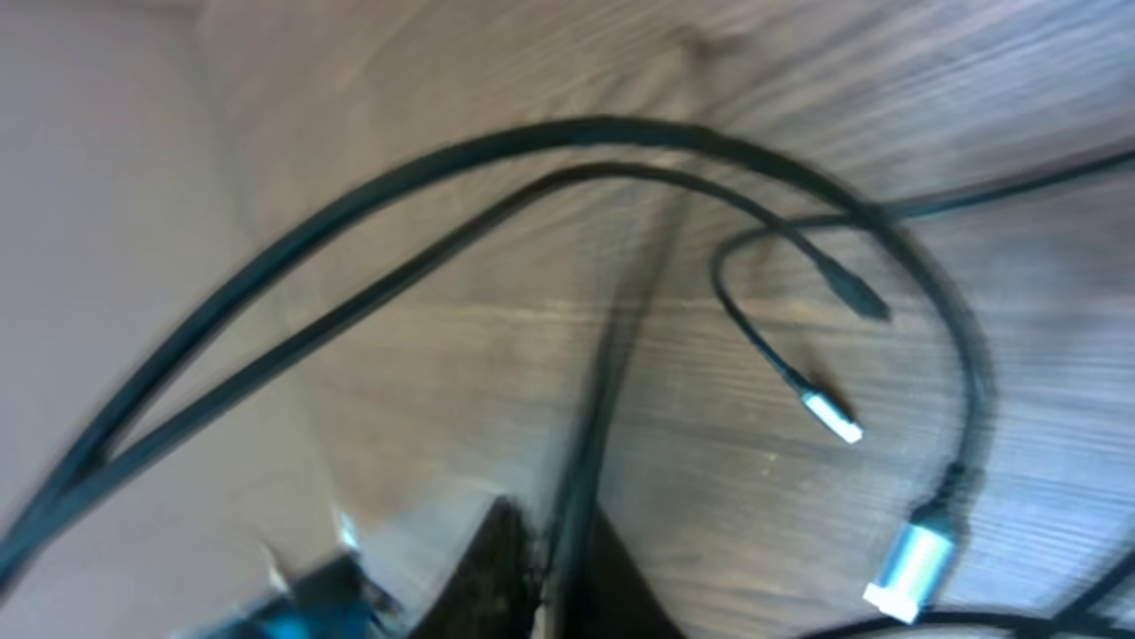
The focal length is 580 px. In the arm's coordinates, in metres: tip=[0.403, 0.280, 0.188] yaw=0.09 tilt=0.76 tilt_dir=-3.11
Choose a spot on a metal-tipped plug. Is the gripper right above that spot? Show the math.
Metal-tipped plug: pixel (900, 591)
Spot straight below the gripper: (908, 270)
Offset right in the image ~ 0.029 m
Offset up in the image ~ -0.150 m
Image right, in the arm's axes = (cos(yaw), sin(yaw)) = (cos(0.09), sin(0.09)) = (0.996, 0.090)
Image up, in the arm's axes = (-sin(yaw), cos(yaw)) = (-0.090, 0.996)
Move = offset right * image right + offset up * image up = 0.029 * (0.996, 0.090) + (-0.150) * (-0.090, 0.996) = (0.042, -0.147) m
Target = tip + move = (0.403, 0.280) + (0.042, -0.147) = (0.445, 0.133) m
Length of the move = sqrt(0.042**2 + (-0.147)**2) = 0.153 m
Lined up (within 0.02 m)? 0.153 >= 0.02, so no
